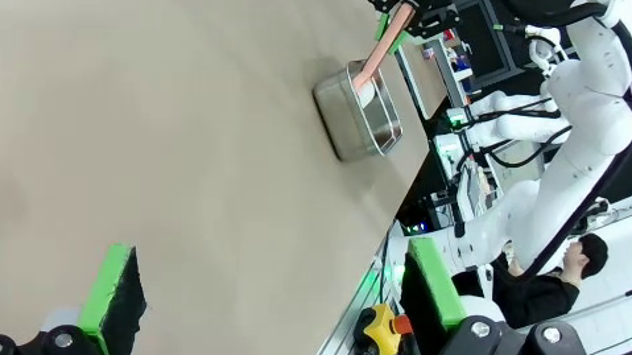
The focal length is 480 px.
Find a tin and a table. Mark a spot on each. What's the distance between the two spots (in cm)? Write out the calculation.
Tin: pixel (352, 114), depth ≈ 56.7 cm
Table: pixel (82, 33), depth ≈ 29.7 cm
Offset in the image plane ≈ 23.1 cm
Depth offset = 56.7 - 29.7 = 27.0 cm
Total distance = sqrt(offset in the image plane^2 + depth offset^2) = sqrt(23.1^2 + 27.0^2) = 35.5 cm
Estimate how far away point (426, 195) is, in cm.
213.7
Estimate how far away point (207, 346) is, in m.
0.293
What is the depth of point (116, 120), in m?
0.300
